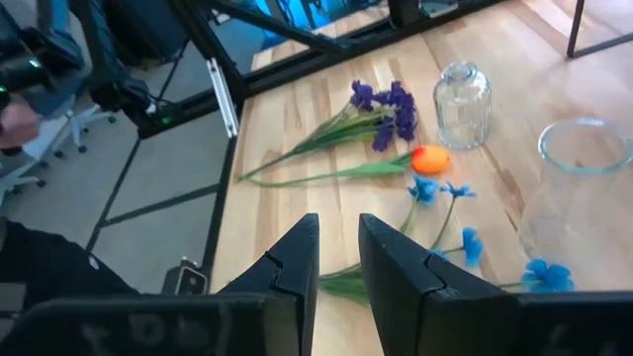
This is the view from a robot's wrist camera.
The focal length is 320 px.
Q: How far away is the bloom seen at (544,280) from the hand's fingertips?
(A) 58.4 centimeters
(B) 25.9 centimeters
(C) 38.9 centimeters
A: B
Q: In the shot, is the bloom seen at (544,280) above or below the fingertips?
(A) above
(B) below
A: B
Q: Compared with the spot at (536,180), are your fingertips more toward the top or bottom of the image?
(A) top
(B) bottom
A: B
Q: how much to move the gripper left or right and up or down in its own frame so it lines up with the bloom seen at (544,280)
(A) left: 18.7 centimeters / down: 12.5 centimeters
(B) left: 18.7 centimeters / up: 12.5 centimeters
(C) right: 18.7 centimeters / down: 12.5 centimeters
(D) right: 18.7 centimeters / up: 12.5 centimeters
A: C
